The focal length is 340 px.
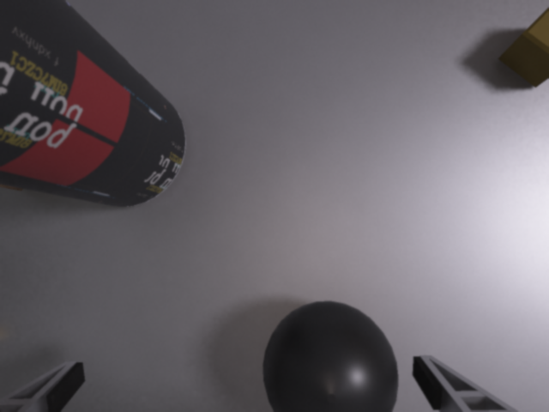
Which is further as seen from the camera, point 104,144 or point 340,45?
point 340,45

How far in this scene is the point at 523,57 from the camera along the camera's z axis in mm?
127

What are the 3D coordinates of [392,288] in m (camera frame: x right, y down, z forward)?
(0.046, 0.032, 0.132)

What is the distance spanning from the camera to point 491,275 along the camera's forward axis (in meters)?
0.13

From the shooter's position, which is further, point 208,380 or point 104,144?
point 208,380

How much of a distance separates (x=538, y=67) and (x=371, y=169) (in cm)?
6.9

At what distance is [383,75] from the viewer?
0.14 m

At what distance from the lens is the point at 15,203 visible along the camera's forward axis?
156 mm

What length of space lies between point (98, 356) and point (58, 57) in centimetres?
12.1

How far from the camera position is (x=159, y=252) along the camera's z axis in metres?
0.14

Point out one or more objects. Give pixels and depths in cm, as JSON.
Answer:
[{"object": "block", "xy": [531, 51], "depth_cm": 12.2}, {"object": "ball", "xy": [329, 362], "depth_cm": 9.3}]

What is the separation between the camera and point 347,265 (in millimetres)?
135

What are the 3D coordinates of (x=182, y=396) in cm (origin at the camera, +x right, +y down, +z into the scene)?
(-3.7, 7.6, 13.7)

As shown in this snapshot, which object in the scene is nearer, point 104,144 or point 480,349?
point 104,144

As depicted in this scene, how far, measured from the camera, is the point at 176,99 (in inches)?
5.99

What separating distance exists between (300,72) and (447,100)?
0.06 m

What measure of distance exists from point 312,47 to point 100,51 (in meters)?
0.09

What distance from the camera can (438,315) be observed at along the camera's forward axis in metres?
0.13
